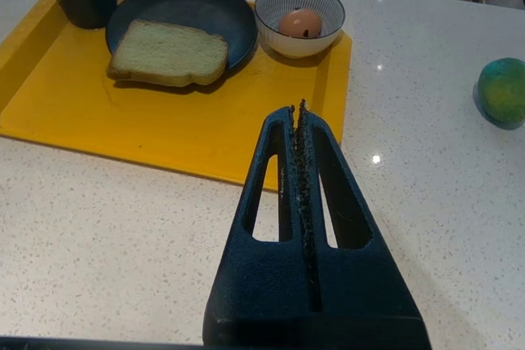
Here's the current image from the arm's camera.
To centre the lime in the next shot, should the wrist yaw left or right?
(A) right (B) left
Answer: A
If this photo were flipped left to right, would the egg at (299, 26) appear to the right or left of the lime?
(A) left (B) right
Answer: B
